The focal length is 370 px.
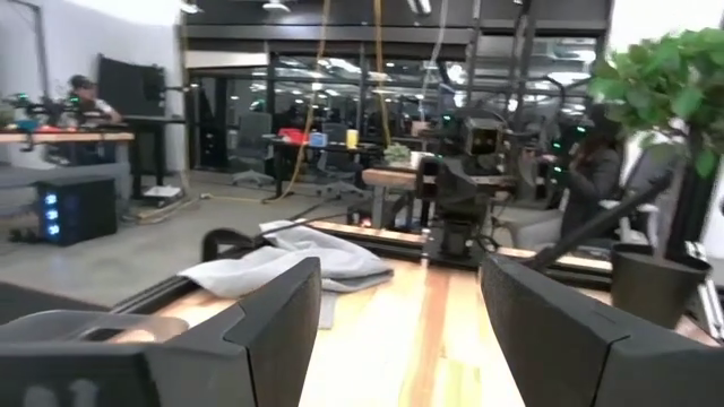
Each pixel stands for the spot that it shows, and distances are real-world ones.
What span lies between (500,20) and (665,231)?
4132mm

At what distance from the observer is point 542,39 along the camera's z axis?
4.065 meters

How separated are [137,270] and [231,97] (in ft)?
11.322

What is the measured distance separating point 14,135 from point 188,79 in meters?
3.036

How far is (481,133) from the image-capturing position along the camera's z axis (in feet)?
1.743

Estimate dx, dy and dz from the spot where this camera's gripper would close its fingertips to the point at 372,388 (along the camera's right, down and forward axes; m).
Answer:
(-0.003, 0.162, 0.255)

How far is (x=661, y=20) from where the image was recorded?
330.0cm

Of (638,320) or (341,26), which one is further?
(341,26)

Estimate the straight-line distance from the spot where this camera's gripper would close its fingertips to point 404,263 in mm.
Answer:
606

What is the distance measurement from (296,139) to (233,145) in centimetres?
127.6

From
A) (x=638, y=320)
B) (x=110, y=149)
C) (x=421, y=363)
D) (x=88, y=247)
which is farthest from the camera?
(x=110, y=149)

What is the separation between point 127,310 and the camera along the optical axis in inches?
17.66

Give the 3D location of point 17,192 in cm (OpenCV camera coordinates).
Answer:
(-281.6, -11.8, 293.2)

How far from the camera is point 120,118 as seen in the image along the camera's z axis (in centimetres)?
369.3

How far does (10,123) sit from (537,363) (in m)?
3.839

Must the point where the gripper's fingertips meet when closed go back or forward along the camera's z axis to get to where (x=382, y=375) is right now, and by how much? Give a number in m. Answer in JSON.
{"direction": "forward", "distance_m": 0.276}

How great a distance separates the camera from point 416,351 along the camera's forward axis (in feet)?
1.423

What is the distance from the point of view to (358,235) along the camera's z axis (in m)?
0.809

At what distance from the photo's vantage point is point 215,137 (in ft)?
18.135

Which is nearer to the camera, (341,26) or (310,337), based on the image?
(310,337)

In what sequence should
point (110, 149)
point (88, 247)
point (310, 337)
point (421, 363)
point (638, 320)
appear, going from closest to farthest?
point (638, 320)
point (310, 337)
point (421, 363)
point (88, 247)
point (110, 149)

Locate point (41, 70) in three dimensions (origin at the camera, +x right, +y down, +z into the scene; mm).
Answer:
(-3145, -1325, 3515)

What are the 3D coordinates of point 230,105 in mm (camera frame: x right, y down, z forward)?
(-1993, -1494, 5366)

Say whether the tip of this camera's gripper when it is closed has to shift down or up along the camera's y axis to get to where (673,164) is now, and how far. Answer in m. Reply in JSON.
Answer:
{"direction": "up", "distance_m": 0.081}

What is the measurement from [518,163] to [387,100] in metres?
4.338

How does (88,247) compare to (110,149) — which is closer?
(88,247)

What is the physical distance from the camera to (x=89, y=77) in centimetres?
382.9
